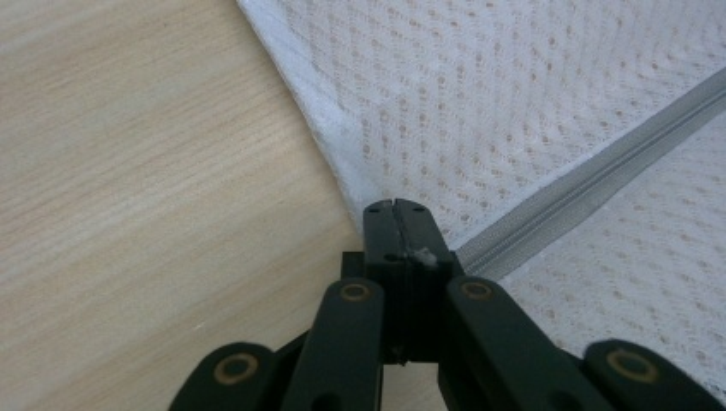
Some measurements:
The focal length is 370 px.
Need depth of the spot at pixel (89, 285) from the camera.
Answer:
Roughly 10.1 cm.
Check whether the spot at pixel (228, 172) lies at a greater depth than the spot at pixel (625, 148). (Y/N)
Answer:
N.
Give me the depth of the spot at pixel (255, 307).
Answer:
Roughly 10.8 cm.
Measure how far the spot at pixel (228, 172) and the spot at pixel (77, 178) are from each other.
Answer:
Roughly 4.1 cm.
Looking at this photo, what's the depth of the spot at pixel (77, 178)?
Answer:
Roughly 10.3 cm.
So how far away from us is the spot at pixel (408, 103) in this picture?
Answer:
Roughly 12.1 cm.
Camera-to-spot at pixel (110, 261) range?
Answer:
Roughly 10.3 cm.
